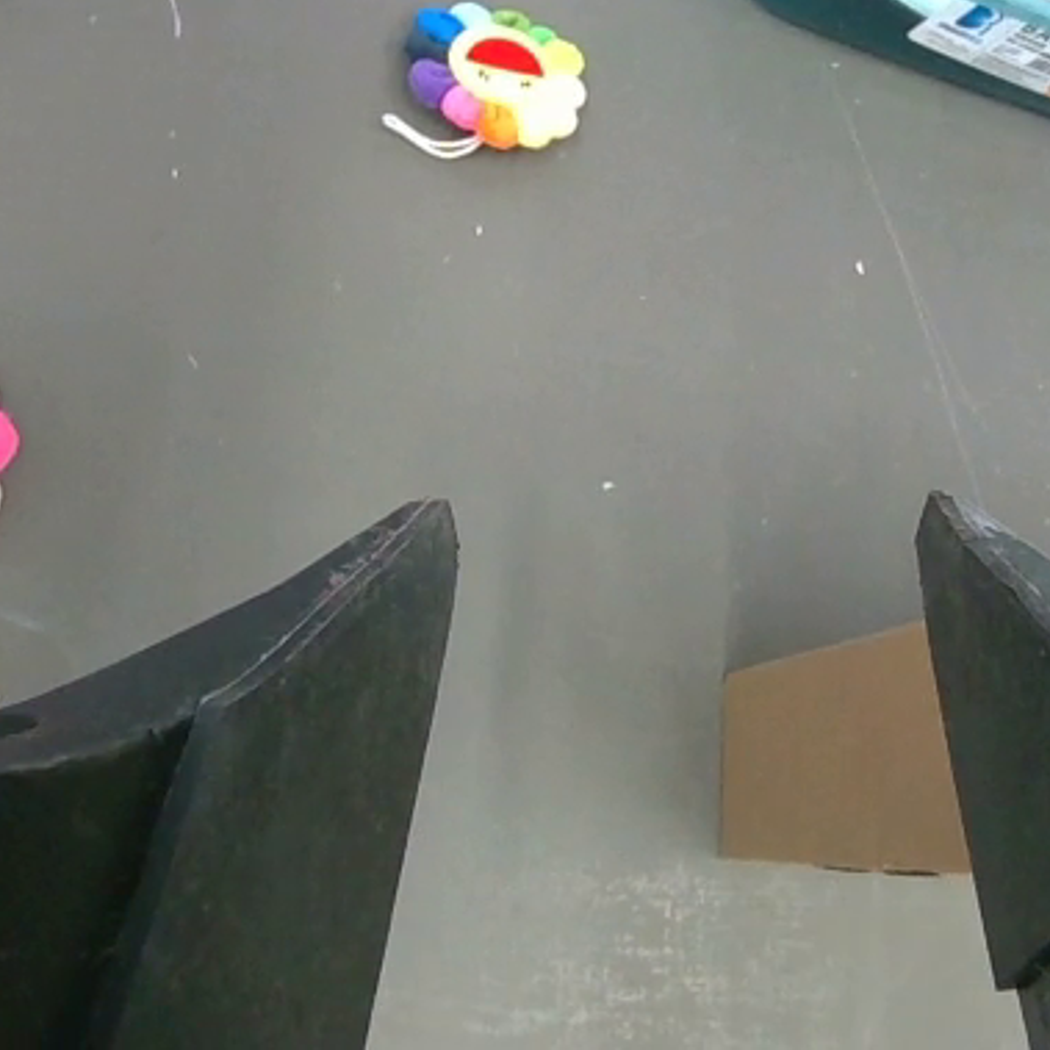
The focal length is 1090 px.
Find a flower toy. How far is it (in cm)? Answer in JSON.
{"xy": [500, 73], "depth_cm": 40.8}
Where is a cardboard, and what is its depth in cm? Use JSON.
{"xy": [838, 766], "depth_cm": 30.6}
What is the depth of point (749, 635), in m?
0.39
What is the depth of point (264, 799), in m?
0.09
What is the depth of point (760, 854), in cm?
34.1
